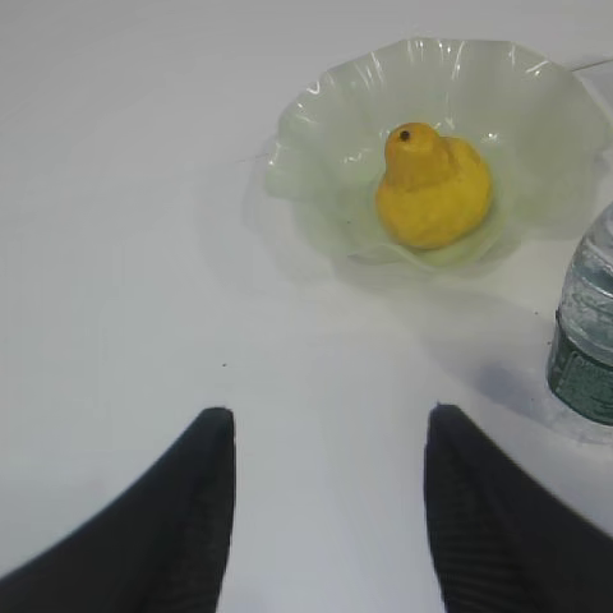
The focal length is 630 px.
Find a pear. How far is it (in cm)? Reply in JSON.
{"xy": [433, 188], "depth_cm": 38.1}
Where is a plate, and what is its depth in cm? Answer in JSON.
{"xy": [317, 109], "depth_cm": 46.4}
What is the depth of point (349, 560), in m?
0.318
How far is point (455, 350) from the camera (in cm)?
37.9
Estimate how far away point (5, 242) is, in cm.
50.6
